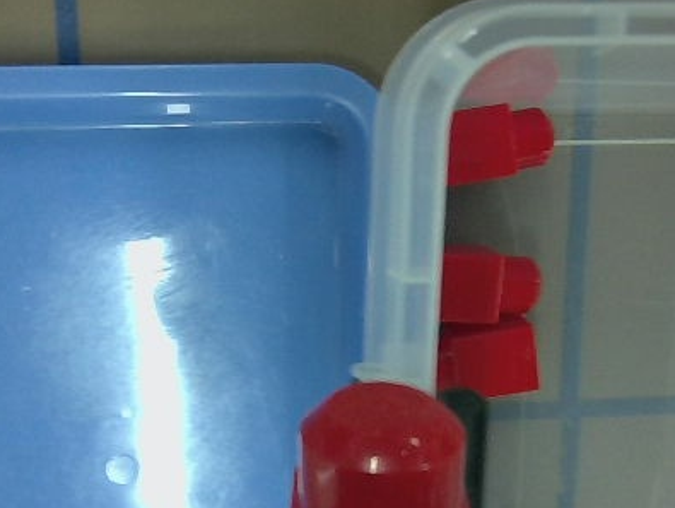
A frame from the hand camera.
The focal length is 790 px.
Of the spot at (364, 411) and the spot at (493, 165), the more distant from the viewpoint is the spot at (493, 165).
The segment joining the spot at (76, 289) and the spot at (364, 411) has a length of 11.0 inches.
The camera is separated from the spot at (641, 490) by 16.3 inches.
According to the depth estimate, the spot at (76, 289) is 14.9 inches from the camera.
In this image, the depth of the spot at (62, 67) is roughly 13.4 inches.
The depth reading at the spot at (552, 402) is 15.8 inches.
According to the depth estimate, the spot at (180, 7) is 14.3 inches from the camera.
